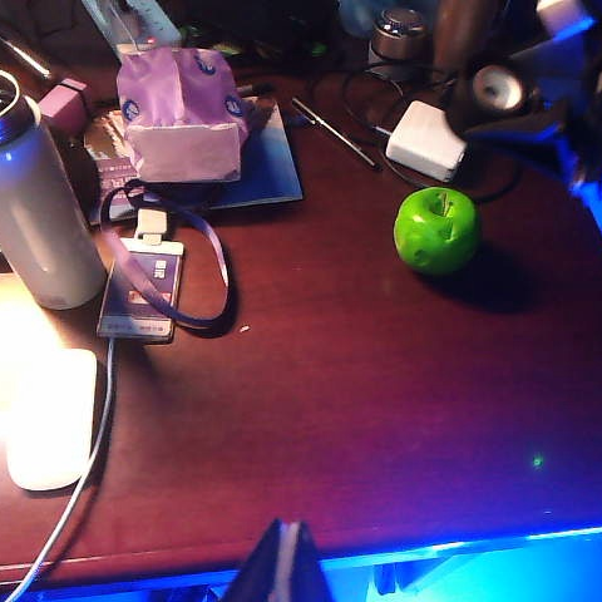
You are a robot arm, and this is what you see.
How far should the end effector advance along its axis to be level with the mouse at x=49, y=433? Ignoring sideways offset, the mouse at x=49, y=433 is ahead of the fingertips along the gripper's pointing direction by 263 mm.
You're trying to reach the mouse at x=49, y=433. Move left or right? Horizontally, the mouse at x=49, y=433 is offset from the gripper to the left.
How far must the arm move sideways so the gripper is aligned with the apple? Taken left-right from the claw, the apple is located 88 mm to the right.
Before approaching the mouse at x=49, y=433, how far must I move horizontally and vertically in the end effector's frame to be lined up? The alignment correction needed for the mouse at x=49, y=433 in the tool frame is 215 mm to the left and 216 mm down.
